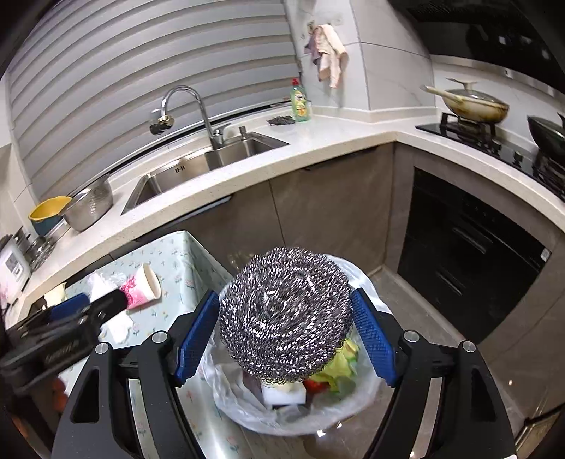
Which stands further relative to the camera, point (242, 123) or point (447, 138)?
point (242, 123)

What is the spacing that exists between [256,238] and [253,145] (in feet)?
1.53

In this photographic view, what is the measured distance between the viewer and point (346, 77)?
2.356 ft

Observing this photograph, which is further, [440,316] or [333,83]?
[440,316]

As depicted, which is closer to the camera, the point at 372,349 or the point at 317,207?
the point at 372,349

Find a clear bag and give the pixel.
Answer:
(226,395)

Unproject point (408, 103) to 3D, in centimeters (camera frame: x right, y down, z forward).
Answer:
(58.6, -63.4, 76.9)

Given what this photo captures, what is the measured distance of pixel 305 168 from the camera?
0.60 m

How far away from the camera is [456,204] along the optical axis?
0.56 meters

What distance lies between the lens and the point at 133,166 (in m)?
0.84

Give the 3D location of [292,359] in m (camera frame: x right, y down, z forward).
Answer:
(0.004, 0.055, 0.087)

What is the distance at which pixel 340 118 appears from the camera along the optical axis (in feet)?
2.90

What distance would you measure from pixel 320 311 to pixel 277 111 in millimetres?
1154

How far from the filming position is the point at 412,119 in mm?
777

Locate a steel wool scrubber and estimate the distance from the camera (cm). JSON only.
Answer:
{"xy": [286, 314], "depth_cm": 9.6}

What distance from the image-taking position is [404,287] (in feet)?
3.29

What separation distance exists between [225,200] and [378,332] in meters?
0.52

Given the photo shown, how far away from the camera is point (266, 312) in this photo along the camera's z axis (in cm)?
9.6

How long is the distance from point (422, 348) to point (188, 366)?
86mm
